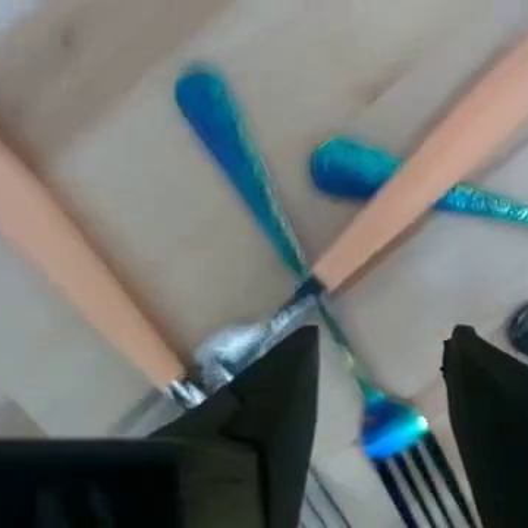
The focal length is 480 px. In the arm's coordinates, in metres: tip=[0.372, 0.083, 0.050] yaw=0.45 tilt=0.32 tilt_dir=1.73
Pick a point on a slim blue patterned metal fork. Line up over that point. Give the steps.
Slim blue patterned metal fork: at (399, 442)
Going straight down, the gripper lands at: (347, 310)
Gap right in the image ≈ 0.019 m
Gap up in the image ≈ -0.048 m
Image right, in the arm's axes = (cos(yaw), sin(yaw)) = (cos(0.45), sin(0.45)) = (0.900, 0.435)
Image up, in the arm's axes = (-sin(yaw), cos(yaw)) = (-0.435, 0.900)
Move = gap right × image right + gap up × image up = 0.019 × (0.900, 0.435) + (-0.048) × (-0.435, 0.900) = (0.038, -0.035) m
Goal = tip + move = (0.372, 0.083) + (0.038, -0.035) = (0.410, 0.048) m
Distance to move = √(0.038² + (-0.035)²) = 0.052 m
Lined up before moving (within 0.02 m)? 0.052 ≥ 0.02, so no
